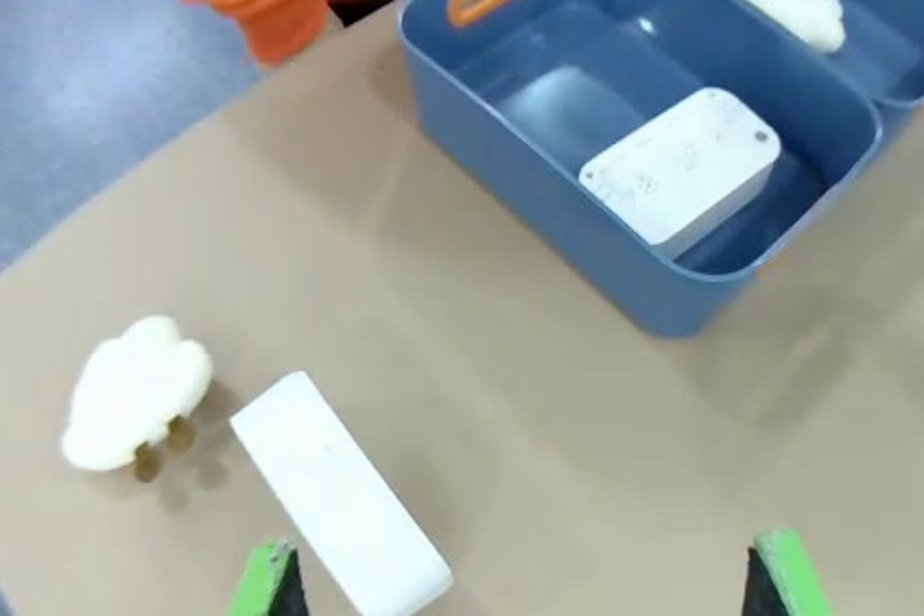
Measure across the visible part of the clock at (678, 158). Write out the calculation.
Real size ≈ 7.9 cm
Opposite edges: (649, 120), (725, 219)
Size in pixels = √((725 − 649)² + (219 − 120)²) = 125 px
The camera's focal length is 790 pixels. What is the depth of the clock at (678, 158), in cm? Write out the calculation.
Depth = focal length × real size / size in pixels = 790 × 7.9 / 125 = 49.9 cm
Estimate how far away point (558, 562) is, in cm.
43.6
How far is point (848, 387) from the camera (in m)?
0.488
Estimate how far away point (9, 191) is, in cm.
151.1
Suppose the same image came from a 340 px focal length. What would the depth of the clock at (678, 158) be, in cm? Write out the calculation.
Depth = focal length × real size / size in pixels = 340 × 7.9 / 125 = 21.5 cm
